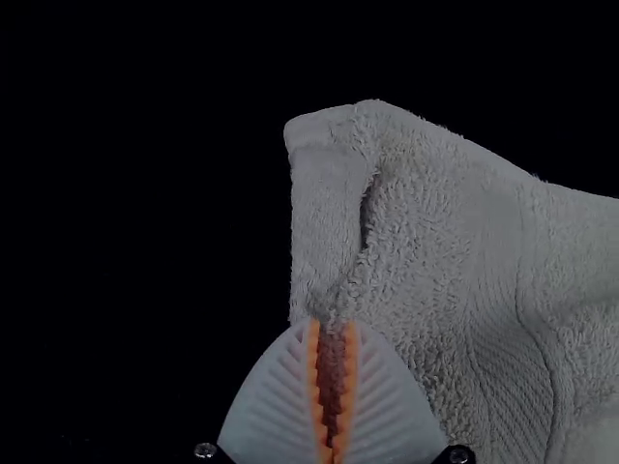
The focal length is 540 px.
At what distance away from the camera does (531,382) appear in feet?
0.471

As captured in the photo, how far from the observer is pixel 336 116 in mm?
158

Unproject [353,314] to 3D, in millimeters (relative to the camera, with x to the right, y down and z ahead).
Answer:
(4, 20, 143)

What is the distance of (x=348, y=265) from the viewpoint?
0.147 meters

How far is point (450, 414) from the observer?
139 millimetres

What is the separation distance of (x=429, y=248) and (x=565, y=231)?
0.153 feet

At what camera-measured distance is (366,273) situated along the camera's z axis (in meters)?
0.146

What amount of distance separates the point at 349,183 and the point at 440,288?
0.040 metres

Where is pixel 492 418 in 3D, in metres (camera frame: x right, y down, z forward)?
(0.045, 0.051, 0.140)

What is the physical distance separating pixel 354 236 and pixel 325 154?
0.027m

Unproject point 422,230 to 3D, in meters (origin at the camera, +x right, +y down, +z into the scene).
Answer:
(0.024, -0.003, 0.152)

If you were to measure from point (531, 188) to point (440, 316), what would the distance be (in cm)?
5.2

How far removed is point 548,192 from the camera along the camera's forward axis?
159 mm

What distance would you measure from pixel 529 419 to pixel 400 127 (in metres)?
0.096

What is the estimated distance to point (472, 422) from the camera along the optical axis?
0.139m

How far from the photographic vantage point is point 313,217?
0.151 m

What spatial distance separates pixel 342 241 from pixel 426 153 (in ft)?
0.122

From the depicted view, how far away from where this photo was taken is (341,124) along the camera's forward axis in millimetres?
157
